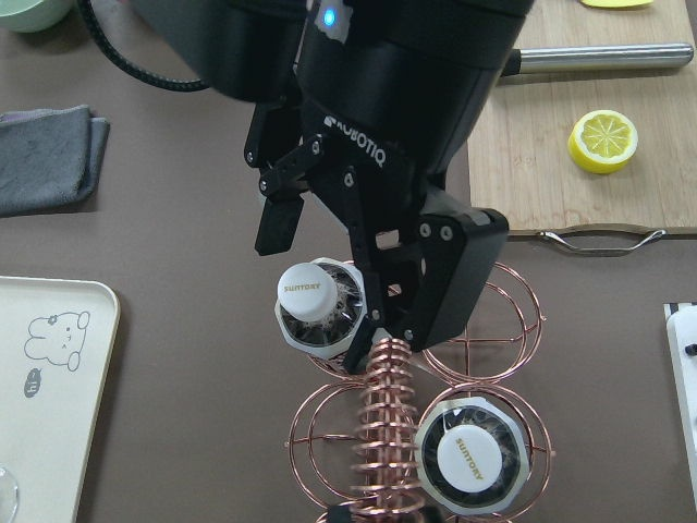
Estimate the real-world distance between the point at (194, 207) and the point at (647, 256).
[a] 0.223 m
[b] 0.109 m
[c] 0.455 m
[d] 0.931 m
[c] 0.455 m

What's nearer the camera in this picture, the point at (168, 379) or the point at (377, 486)?
[a] the point at (168, 379)
[b] the point at (377, 486)
[b] the point at (377, 486)

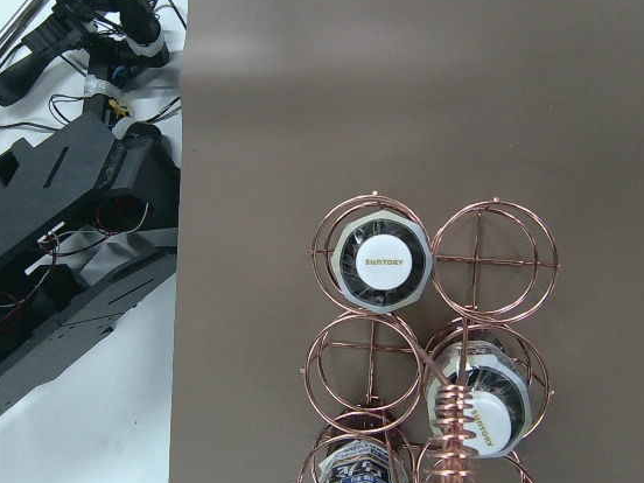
Estimate the real-world distance between the point at (405, 107) and the point at (116, 7).
[a] 0.180 m
[b] 0.106 m
[c] 0.305 m
[c] 0.305 m

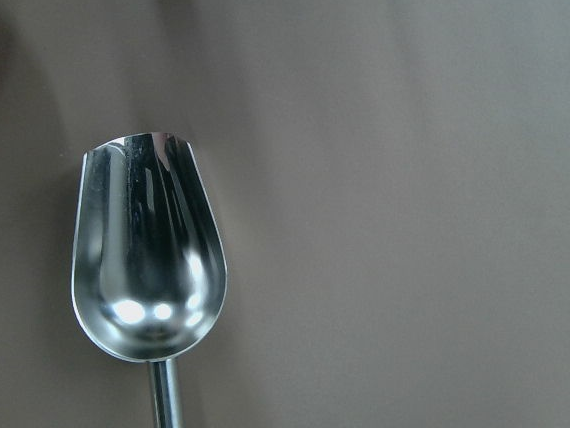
Estimate the real-world distance between the point at (491, 192) and the point at (128, 320).
[a] 1.026 m
[b] 0.134 m
[c] 0.520 m
[d] 0.264 m
[d] 0.264 m

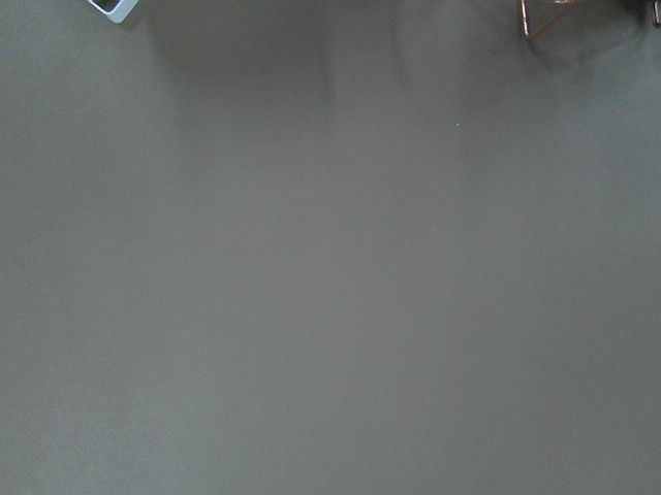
Estimate the real-world distance between the point at (293, 339) and the point at (583, 133).
[a] 0.244 m
[b] 0.483 m
[a] 0.244 m

